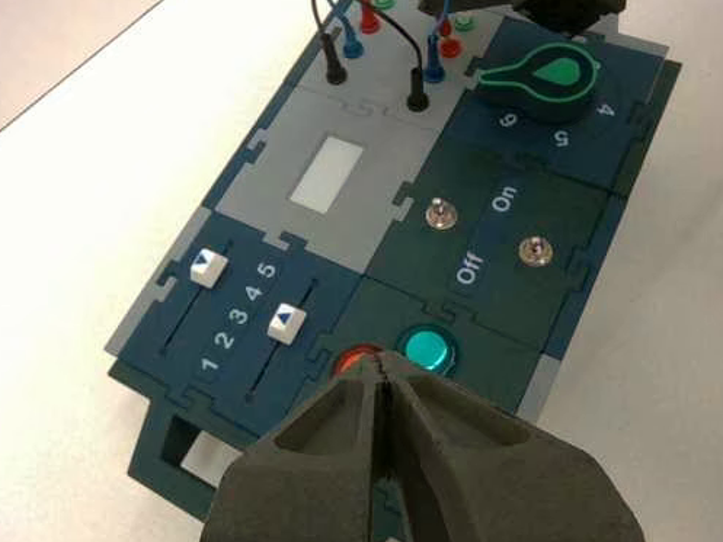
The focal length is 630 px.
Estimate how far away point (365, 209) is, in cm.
35.8
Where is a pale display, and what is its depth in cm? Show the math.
Location: (326, 173)
Opposite edges: (306, 207), (347, 141)
Size in pixels = √((347 − 306)² + (207 − 141)²) = 78 px
Real size ≈ 4.8 cm
Depth = focal length × real size / size in pixels = 630 × 4.8 / 78 = 38.8 cm
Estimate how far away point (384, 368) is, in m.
0.125
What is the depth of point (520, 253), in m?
0.333
